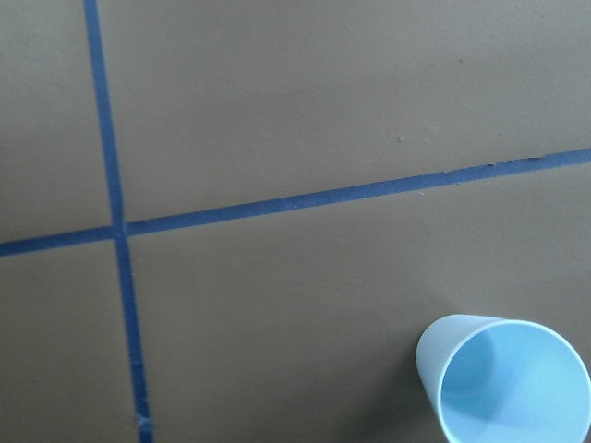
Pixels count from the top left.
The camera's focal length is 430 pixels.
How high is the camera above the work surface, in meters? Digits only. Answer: 0.299
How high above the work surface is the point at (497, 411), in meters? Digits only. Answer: 0.020
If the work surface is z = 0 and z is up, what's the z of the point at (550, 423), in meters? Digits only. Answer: 0.048
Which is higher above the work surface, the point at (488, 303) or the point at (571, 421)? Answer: point at (571, 421)
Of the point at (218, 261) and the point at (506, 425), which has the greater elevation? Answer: point at (506, 425)
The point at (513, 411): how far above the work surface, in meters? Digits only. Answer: 0.027
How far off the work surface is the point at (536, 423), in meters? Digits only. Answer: 0.042
